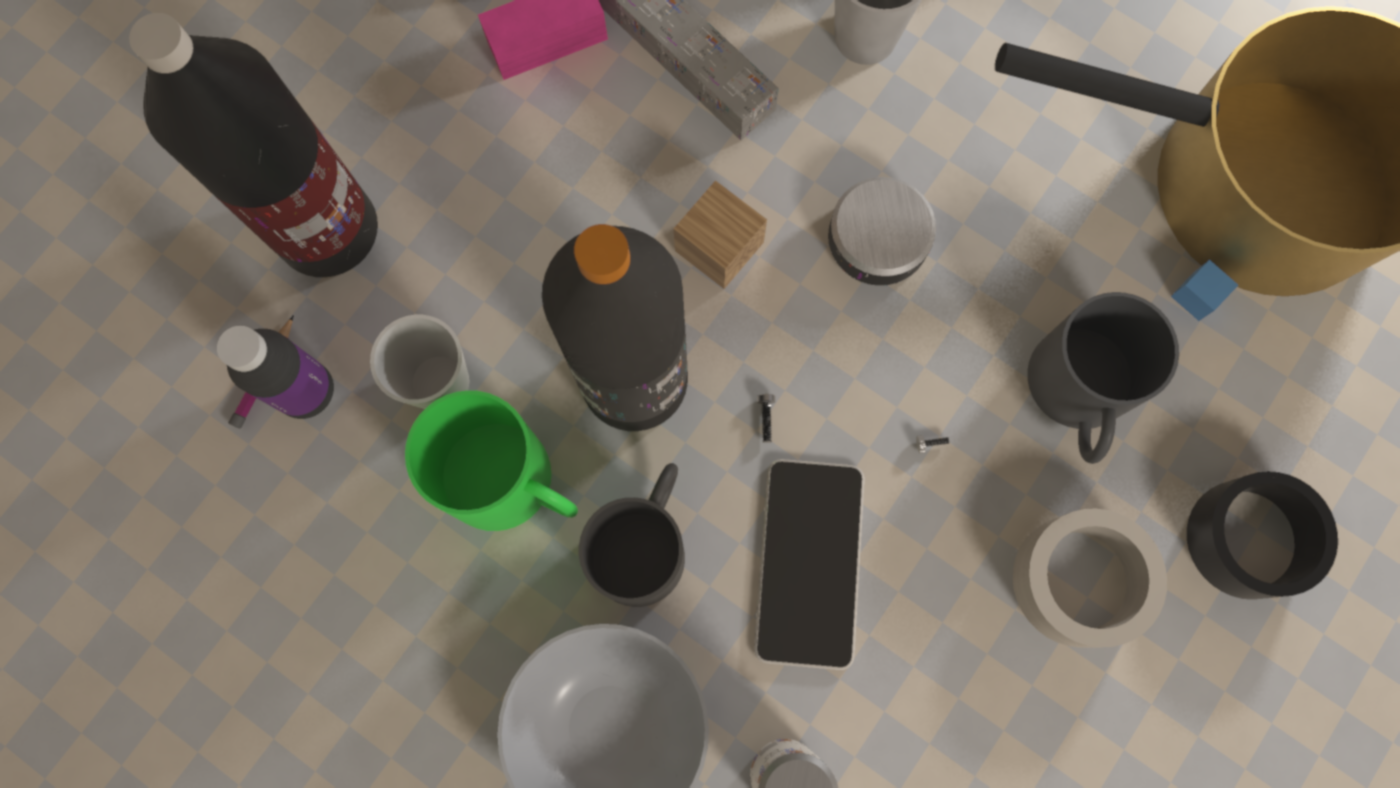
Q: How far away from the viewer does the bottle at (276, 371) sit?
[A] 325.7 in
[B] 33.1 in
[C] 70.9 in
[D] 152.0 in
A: [B] 33.1 in
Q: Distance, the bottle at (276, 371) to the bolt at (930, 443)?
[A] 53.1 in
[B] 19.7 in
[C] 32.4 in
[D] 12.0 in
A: [B] 19.7 in
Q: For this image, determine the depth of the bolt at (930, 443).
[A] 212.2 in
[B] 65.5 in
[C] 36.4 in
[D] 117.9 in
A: [C] 36.4 in
